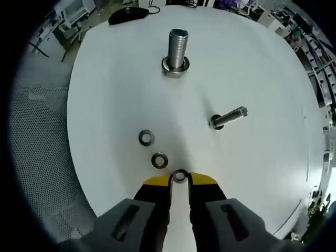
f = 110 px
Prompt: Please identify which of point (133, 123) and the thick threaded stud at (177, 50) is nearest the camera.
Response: thick threaded stud at (177, 50)

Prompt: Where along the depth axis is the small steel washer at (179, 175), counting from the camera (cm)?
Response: 12.3

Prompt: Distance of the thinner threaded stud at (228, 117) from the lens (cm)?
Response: 9.6

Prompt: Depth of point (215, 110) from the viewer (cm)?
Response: 14.0

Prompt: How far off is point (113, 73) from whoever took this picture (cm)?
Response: 13.9

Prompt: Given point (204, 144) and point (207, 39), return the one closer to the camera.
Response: point (204, 144)

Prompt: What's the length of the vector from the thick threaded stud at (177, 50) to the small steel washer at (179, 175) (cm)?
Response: 14.3

